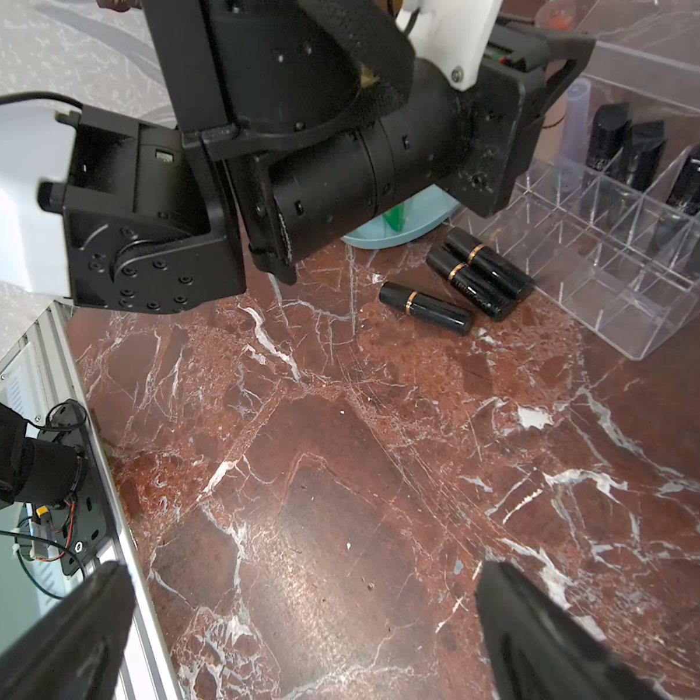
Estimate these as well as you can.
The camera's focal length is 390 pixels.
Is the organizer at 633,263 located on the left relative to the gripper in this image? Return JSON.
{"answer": false}
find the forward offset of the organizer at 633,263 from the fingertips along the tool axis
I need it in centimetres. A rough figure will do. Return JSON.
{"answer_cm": 21}
